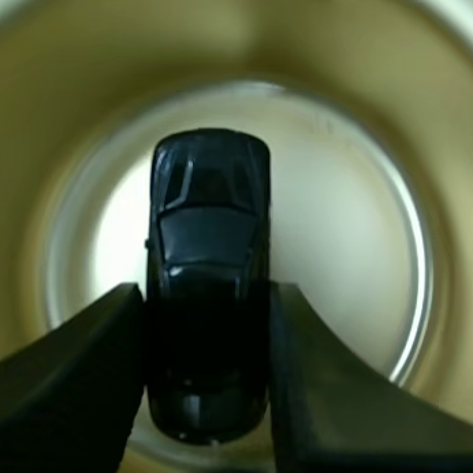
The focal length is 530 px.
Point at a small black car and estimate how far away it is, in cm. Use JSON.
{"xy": [207, 271], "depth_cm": 10.6}
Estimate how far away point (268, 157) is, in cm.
11.6
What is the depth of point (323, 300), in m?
0.161
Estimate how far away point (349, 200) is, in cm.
16.7
